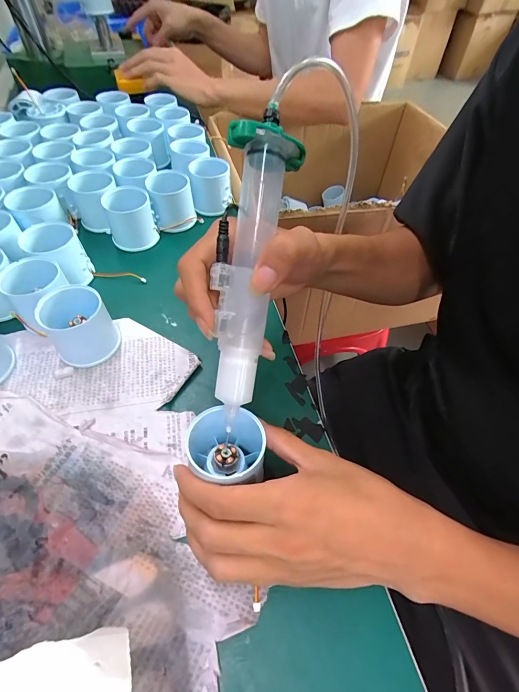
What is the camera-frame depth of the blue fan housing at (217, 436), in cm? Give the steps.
Edges: (185, 445), (266, 445)
Actual size across the line of sight: about 5.6 cm
Apparent size = 266 - 185 = 81 px
Focal length: about 340 px
Distance from the camera = focal length * actual size / apparent size = 340 * 5.6 / 81 = 23.5 cm
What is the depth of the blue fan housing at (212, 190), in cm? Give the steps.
Edges: (210, 156), (210, 217)
Actual size across the line of sight: about 7.9 cm
Apparent size = 217 - 156 = 61 px
Distance from the camera = focal length * actual size / apparent size = 340 * 7.9 / 61 = 44.0 cm
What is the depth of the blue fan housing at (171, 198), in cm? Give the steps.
Edges: (164, 170), (179, 232)
Actual size across the line of sight: about 8.0 cm
Apparent size = sqrt((179 - 164)^2 + (232 - 170)^2) = 64 px
Distance from the camera = focal length * actual size / apparent size = 340 * 8.0 / 64 = 42.5 cm
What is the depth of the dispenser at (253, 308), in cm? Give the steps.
Edges: (276, 103), (227, 431)
Actual size across the line of sight: about 20.8 cm
Apparent size = sqrt((276 - 227)^2 + (431 - 103)^2) = 332 px
Distance from the camera = focal length * actual size / apparent size = 340 * 20.8 / 332 = 21.3 cm
